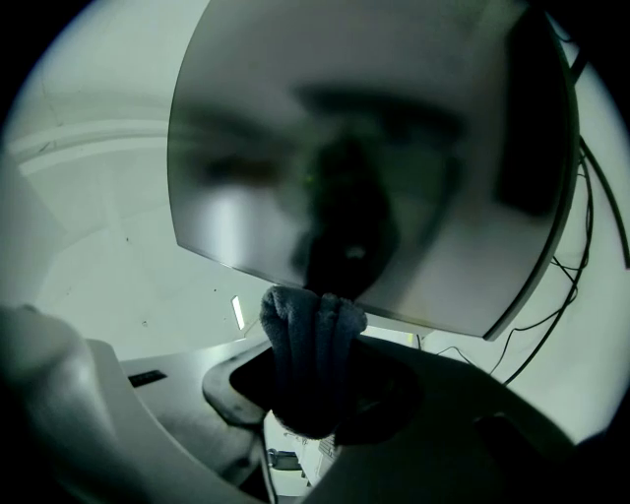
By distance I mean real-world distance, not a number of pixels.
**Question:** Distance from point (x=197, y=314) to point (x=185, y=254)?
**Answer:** Around 136.0 centimetres

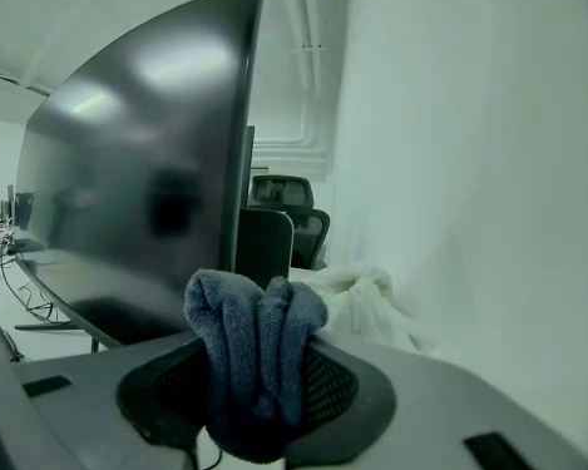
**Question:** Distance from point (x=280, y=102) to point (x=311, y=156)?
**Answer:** Around 109.1 centimetres

